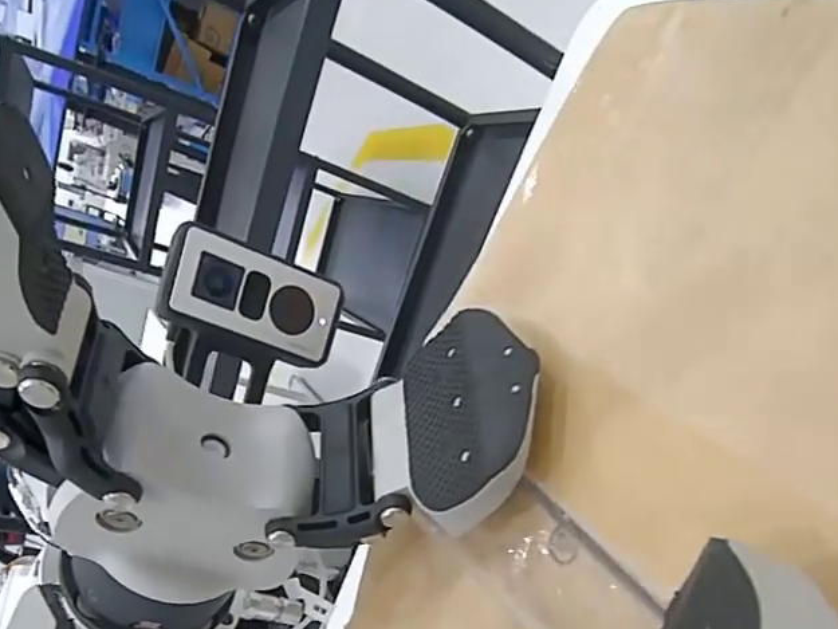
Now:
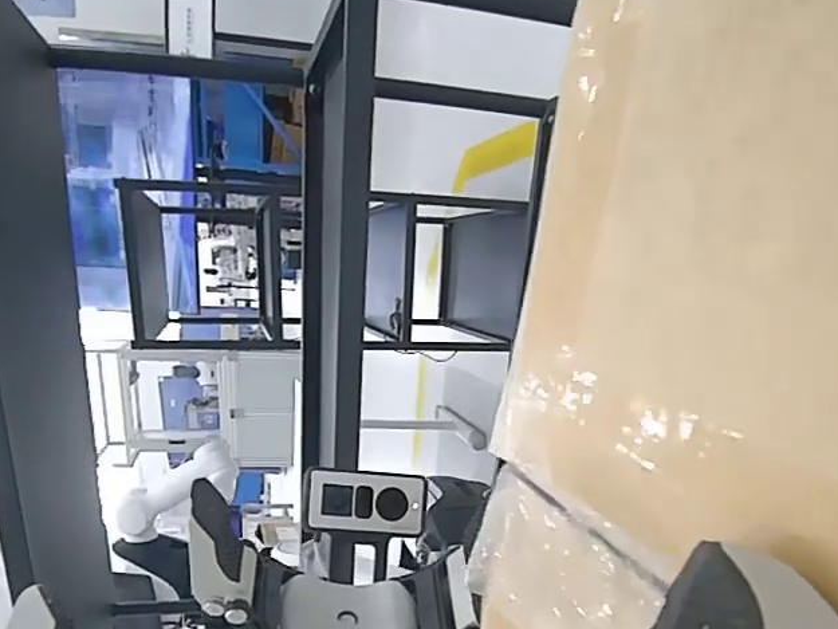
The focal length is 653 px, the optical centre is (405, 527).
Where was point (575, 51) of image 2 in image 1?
[596, 112]
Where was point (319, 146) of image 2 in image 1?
[245, 79]
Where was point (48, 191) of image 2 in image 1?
out of view
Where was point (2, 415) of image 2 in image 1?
out of view
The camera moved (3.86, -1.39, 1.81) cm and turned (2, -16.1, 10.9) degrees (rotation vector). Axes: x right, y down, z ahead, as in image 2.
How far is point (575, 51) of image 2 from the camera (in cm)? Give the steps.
Same point in image 1: (596, 112)
Lens distortion: too large to triangulate
Depth by eye ≈ 14.2 cm
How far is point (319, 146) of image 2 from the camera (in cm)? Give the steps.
Same point in image 1: (245, 79)
Lens distortion: too large to triangulate
Depth by eye ≈ 79.9 cm
